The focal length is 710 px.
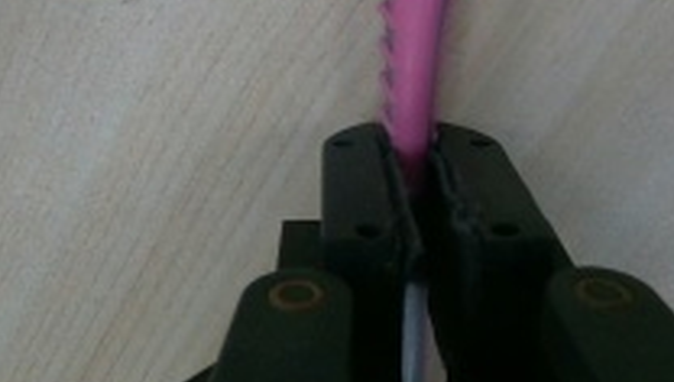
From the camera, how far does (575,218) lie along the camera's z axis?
11.2 centimetres

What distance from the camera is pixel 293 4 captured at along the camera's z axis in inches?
4.12

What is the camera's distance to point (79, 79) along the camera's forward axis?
0.367ft

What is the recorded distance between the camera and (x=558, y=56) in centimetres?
10.3

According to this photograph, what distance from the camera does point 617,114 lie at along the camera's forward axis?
105 millimetres

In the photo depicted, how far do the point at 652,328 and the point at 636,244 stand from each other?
5.1 centimetres

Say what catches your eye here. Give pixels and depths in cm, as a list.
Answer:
- toothbrush (419, 37): 8.9 cm

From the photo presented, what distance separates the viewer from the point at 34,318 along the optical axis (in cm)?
12.7

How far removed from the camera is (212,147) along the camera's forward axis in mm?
113

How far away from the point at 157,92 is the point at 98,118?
1.1cm

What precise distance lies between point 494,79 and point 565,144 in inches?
0.60

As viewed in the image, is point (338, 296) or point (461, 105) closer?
point (338, 296)

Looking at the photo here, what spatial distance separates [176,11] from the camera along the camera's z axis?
10.7 centimetres

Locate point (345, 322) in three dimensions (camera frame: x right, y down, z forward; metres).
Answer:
(0.001, 0.012, 0.067)

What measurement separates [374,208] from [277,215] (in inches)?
1.61

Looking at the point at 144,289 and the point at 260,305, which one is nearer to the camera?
the point at 260,305

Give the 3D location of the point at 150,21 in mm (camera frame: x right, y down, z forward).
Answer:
(-29, -26, 107)
